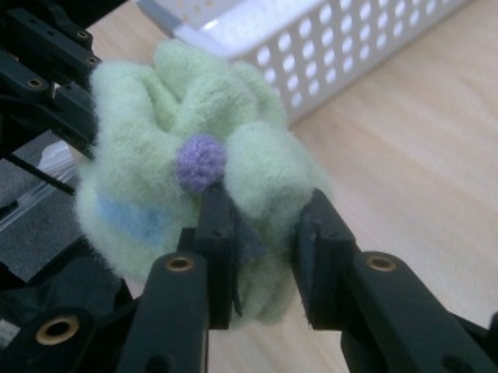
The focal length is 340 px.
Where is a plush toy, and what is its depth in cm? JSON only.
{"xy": [193, 131], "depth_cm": 9.0}
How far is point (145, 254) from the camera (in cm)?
9.6
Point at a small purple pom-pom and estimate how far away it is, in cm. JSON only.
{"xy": [203, 154], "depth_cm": 8.6}
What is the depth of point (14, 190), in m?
1.43
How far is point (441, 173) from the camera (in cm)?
19.4
